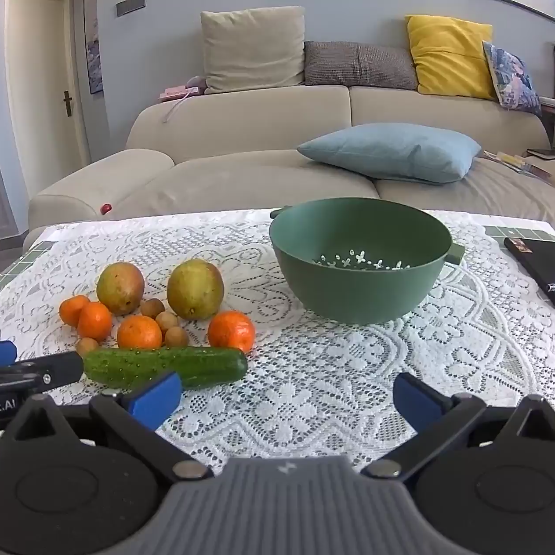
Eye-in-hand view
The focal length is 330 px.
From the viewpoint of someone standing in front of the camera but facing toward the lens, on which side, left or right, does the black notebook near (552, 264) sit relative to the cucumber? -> left
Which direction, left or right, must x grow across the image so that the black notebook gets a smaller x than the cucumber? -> left
